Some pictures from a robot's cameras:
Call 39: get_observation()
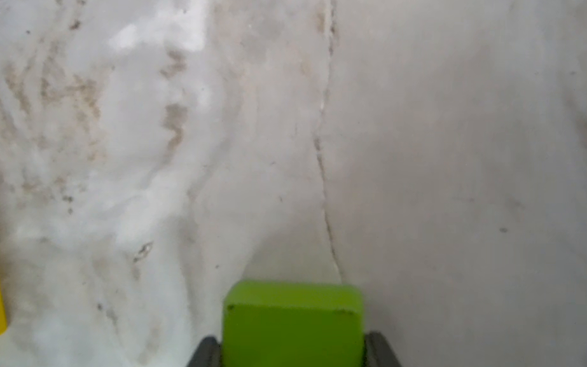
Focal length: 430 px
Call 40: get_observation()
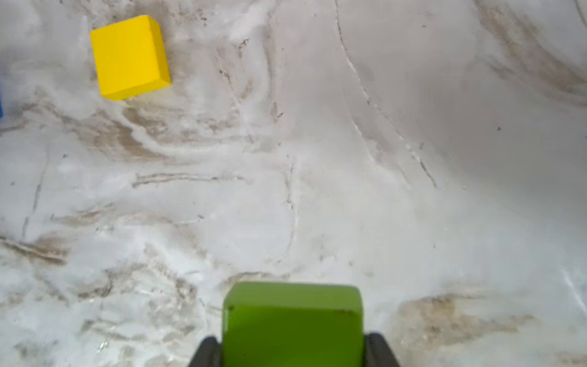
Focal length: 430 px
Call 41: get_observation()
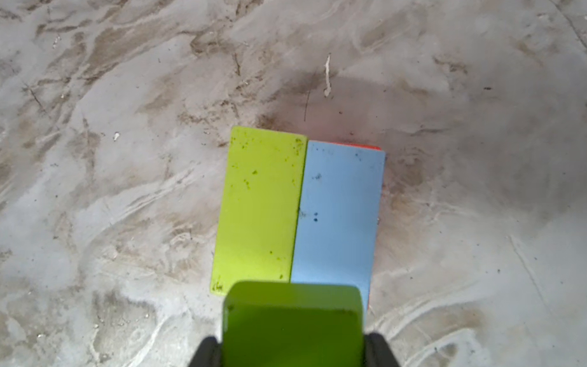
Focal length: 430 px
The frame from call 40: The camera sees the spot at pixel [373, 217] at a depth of 19.9cm.
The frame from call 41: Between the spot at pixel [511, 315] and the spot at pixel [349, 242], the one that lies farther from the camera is the spot at pixel [511, 315].
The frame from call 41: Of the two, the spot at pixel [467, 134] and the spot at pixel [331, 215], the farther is the spot at pixel [467, 134].
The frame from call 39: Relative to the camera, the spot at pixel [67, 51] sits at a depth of 10.9cm.
